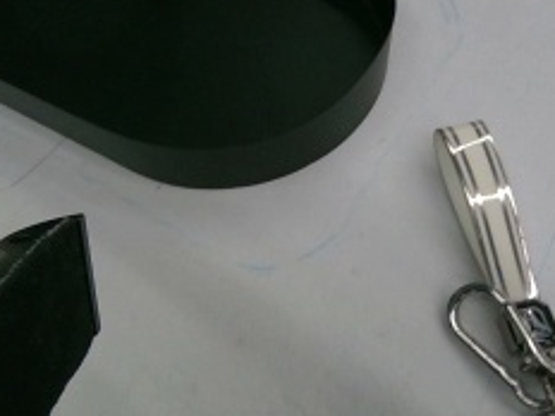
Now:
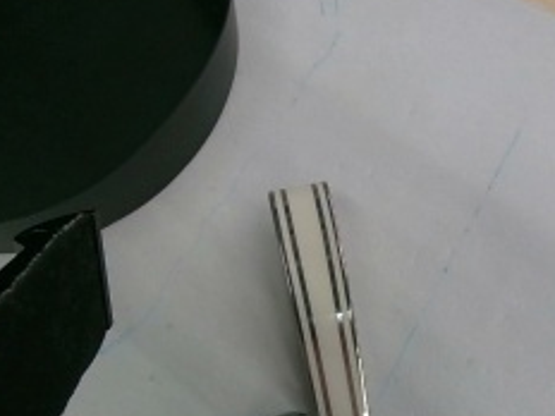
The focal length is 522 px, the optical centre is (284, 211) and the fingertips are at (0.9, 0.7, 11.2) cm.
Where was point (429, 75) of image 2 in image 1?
[537, 58]
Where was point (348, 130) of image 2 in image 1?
[480, 97]
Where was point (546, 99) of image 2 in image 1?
out of view
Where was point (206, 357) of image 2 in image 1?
[393, 254]
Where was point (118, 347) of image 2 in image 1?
[323, 251]
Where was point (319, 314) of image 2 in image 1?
[486, 195]
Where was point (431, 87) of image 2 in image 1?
[540, 66]
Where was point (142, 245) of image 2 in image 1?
[331, 180]
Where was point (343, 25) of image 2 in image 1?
[465, 28]
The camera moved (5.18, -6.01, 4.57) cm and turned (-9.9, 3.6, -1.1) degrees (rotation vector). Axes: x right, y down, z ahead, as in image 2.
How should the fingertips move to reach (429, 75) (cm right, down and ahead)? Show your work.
Same point in image 1: (537, 58)
Lens distortion: small
Corrected for the turn = (537, 58) rotated by (9.9, -3.6, 1.1) degrees = (517, -35)
Parallax in y = -35 - 75 = -110 px
Pixels from centre = -35 - 211 = -246 px
Depth = (focal length * move down - pixels from centre * move ahead) / parallax = (522 * (-6.01) - (-246) * 4.57) / (-110) = (-3137.22 - (-1124.22)) / (-110) = -2013 / (-110) = 18.3 cm
Right of the camera = (x - centre x) * depth / focal length = (429 - 284) * 18.3 / 522 = 5.1 cm
Down from the camera = (y - centre y) * depth / focal length = (75 - 211) * 18.3 / 522 = -4.8 cm
Offset = (right, down, depth) - fingertips = (5.1, -4.8, 18.3) - (0.9, 0.7, 11.2) = (4.2, -5.5, 7.1) cm
Between the fingers? no
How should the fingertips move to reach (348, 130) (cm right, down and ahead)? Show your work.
Same point in image 1: (480, 97)
Lens distortion: small
Corrected for the turn = (480, 97) rotated by (9.9, -3.6, 1.1) degrees = (456, 5)
Parallax in y = 5 - 130 = -125 px
Pixels from centre = 5 - 211 = -206 px
Depth = (focal length * move down - pixels from centre * move ahead) / parallax = (522 * (-6.01) - (-206) * 4.57) / (-125) = (-3137.22 - (-941.42)) / (-125) = -2195.8 / (-125) = 17.6 cm
Right of the camera = (x - centre x) * depth / focal length = (348 - 284) * 17.6 / 522 = 2.2 cm
Down from the camera = (y - centre y) * depth / focal length = (130 - 211) * 17.6 / 522 = -2.7 cm
Offset = (right, down, depth) - fingertips = (2.2, -2.7, 17.6) - (0.9, 0.7, 11.2) = (1.3, -3.4, 6.4) cm
Between the fingers? no
